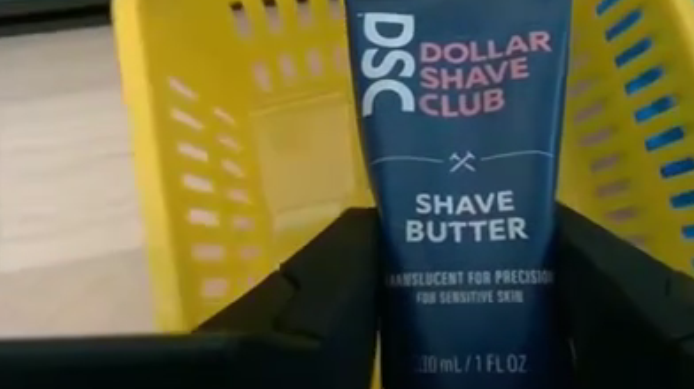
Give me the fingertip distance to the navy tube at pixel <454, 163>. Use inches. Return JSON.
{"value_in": 1.1}
